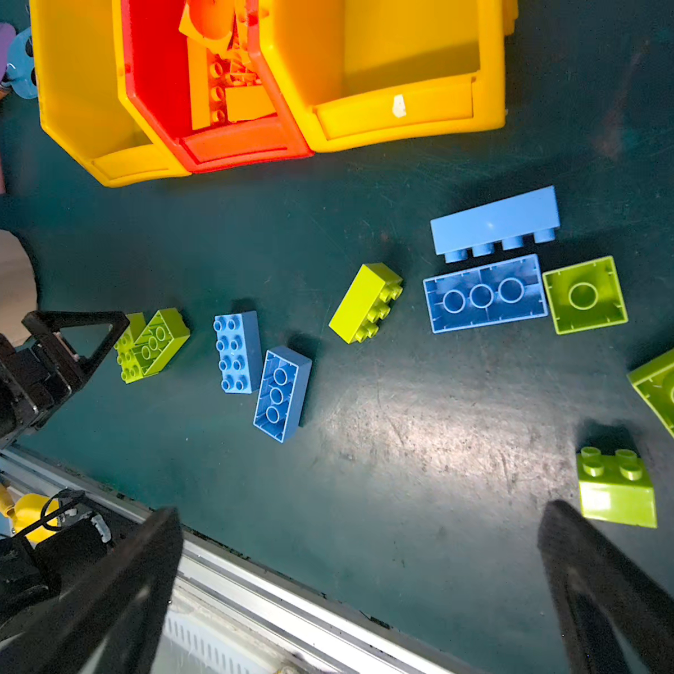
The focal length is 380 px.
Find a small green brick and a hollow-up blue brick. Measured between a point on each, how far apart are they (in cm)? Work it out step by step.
Small green brick: pixel (586, 298), depth ≈ 19.7 cm
Hollow-up blue brick: pixel (496, 293), depth ≈ 22.2 cm
Offset across the image ≈ 3.7 cm
Depth offset = 22.2 − 19.7 = 2.5 cm
Straight-line distance = √(offset across the image² + depth offset²) = √(3.7² + 2.5²) = 4.5 cm
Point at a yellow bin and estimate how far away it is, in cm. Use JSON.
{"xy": [383, 68], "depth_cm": 25.0}
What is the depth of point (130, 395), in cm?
43.4
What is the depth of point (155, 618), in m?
0.09
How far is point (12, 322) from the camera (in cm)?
49.2
